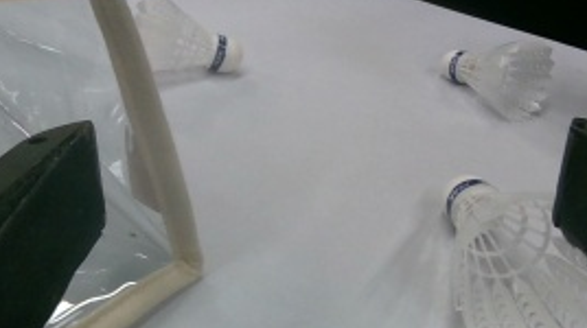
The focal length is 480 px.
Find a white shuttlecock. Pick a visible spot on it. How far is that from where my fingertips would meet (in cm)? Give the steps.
Where the fingertips would meet: pixel (321, 139), depth ≈ 11.4 cm
White shuttlecock: pixel (507, 73), depth ≈ 33.7 cm
Forward = object depth − fingertip depth = 33.7 − 11.4 = 22.3 cm
Right of the fingertips ≈ 15.1 cm
Down from the fingertips ≈ -3.2 cm
Distance = √(forward² + right² + down²) = √(22.3² + 15.1² + (-3.2)²) = 27.1 cm
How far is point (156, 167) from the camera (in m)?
0.153
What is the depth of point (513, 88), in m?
0.349
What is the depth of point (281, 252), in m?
0.203
